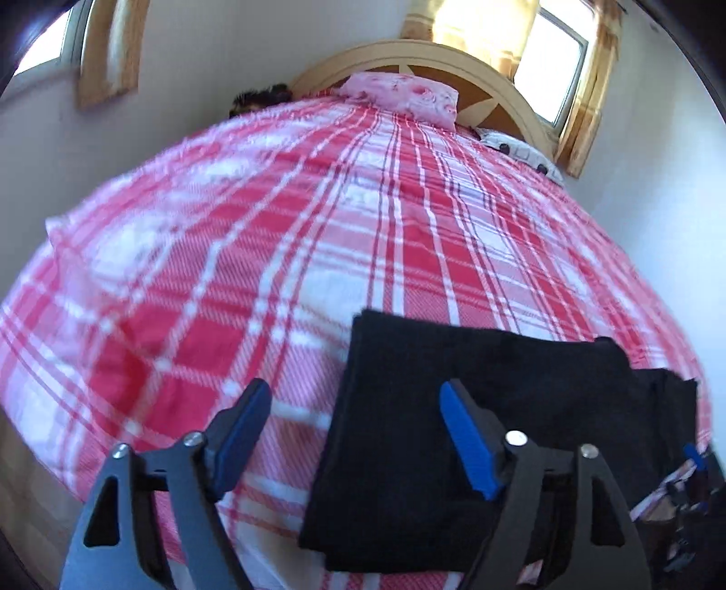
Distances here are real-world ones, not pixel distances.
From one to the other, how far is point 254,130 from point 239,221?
1.172ft

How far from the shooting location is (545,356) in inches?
6.32

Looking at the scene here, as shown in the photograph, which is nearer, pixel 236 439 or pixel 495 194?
pixel 236 439

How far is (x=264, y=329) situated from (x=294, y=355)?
0.075ft

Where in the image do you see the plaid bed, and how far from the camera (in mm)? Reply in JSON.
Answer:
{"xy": [272, 254], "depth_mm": 182}

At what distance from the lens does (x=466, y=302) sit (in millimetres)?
199

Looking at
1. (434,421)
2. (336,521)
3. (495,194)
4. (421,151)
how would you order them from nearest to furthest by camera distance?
(336,521)
(434,421)
(495,194)
(421,151)

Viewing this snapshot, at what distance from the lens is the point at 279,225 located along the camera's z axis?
20.8cm

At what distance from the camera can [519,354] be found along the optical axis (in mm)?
157

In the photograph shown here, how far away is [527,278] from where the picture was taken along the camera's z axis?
0.261 metres

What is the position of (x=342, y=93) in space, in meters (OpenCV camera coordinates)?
(-0.059, -1.032, 1.033)

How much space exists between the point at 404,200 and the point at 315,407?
10.33 inches

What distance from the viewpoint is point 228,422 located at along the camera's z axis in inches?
2.92

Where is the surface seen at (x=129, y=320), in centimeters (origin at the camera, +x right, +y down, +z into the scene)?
(-12.9, 0.6, 12.0)

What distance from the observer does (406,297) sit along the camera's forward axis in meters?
0.187

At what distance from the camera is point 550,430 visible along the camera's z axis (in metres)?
0.122

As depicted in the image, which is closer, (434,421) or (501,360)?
(434,421)

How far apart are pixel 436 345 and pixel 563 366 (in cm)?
11.4
